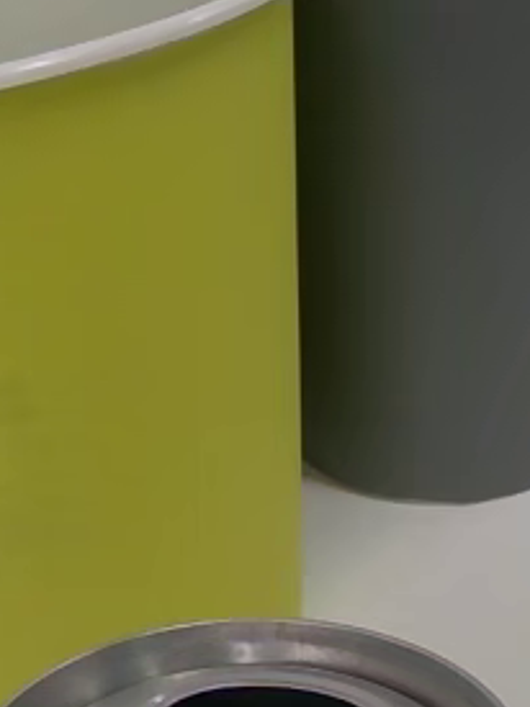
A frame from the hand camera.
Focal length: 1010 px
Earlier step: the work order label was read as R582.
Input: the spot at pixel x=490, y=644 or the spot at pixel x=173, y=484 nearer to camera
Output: the spot at pixel x=173, y=484
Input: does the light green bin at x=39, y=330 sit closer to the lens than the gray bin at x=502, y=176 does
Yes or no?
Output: yes
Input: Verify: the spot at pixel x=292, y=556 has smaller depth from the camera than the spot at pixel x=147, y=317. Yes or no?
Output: no
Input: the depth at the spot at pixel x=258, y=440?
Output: 315 mm
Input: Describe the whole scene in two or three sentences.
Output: A yellow-green container with a pale rim fills the left side, and a dark gray rounded container stands behind it to the right on a pale surface. At the bottom edge, part of a round, silvery metallic rim with a dark opening is visible.
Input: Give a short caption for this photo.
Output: Yellow-green and dark gray containers, close up
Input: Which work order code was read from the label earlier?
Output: R582
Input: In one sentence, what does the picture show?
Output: It shows a close-up of a yellow-green container beside a dark gray one on a pale surface, with a round metallic rim in the foreground.
